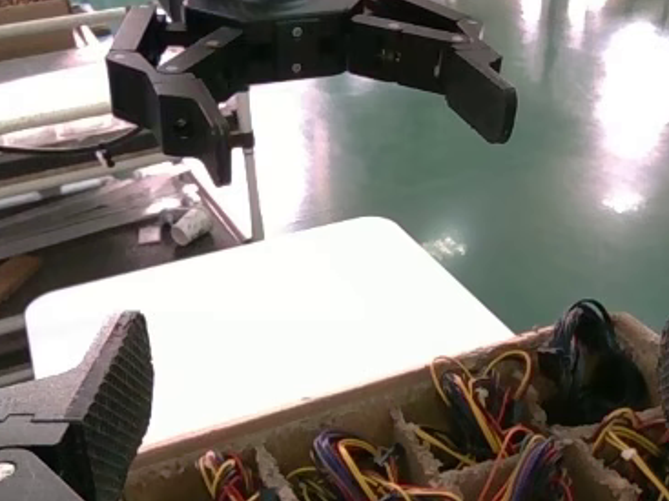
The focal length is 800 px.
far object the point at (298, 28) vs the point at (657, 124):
the point at (657, 124)
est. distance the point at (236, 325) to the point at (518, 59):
3265mm
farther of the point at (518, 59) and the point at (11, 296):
the point at (518, 59)
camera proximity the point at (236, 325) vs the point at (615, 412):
the point at (615, 412)
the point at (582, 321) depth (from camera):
552mm
